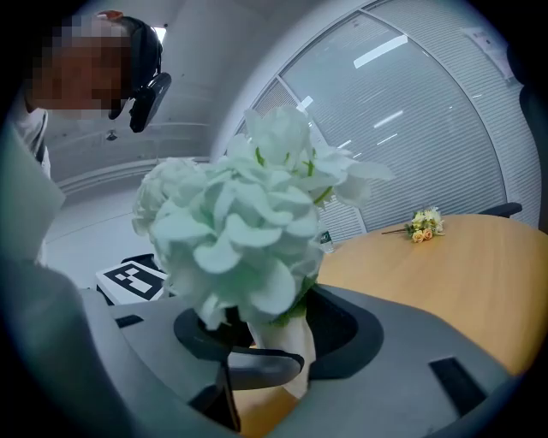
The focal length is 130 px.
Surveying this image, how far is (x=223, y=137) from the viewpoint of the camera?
1819 millimetres

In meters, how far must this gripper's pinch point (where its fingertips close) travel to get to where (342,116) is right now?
1.102

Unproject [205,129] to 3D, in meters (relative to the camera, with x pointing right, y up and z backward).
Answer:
(-1.501, 1.882, -2.226)

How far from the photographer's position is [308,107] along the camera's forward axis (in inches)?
34.00

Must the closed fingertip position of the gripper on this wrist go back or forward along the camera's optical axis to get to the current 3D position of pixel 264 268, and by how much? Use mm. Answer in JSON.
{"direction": "back", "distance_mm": 52}

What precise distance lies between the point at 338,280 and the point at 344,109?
106.6 cm

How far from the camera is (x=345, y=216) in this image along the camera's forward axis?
35.34 inches

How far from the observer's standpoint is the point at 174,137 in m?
1.969

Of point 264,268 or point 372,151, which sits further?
point 372,151

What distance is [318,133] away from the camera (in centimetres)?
88.2

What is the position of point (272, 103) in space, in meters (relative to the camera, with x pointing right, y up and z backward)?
(-0.034, 1.187, -1.085)

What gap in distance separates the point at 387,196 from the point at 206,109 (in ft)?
10.262

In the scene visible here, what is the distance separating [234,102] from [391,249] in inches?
92.00

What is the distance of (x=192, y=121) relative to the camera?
2017 mm

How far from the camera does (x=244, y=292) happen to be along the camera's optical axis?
0.053 metres

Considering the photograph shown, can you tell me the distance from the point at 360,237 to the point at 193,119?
3.326m

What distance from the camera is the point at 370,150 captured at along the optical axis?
671 millimetres

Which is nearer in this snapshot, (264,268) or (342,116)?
(264,268)

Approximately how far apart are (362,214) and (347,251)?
381 millimetres

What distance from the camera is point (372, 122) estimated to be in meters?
0.607

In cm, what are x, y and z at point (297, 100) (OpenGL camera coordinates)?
(19.0, 104.4, -90.4)

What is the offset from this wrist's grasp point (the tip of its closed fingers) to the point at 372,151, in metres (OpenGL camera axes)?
(0.625, 0.482, -0.561)

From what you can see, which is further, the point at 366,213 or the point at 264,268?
the point at 366,213

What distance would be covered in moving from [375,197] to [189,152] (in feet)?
10.840
